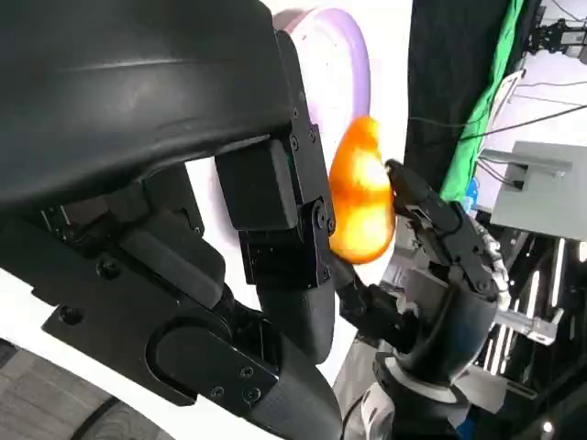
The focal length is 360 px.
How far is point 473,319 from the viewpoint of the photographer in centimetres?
20.7

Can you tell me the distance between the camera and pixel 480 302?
204mm

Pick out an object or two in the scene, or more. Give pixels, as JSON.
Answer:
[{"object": "held roll", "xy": [362, 203]}, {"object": "plate", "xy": [339, 55]}]

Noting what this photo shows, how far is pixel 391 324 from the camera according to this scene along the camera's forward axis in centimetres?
24.9
